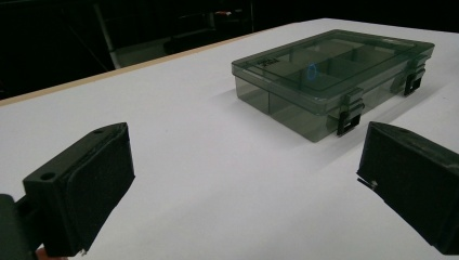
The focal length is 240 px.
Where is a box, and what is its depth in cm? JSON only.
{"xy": [335, 69], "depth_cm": 27.7}
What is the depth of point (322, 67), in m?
0.28
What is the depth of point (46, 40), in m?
1.56
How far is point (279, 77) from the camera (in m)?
0.24
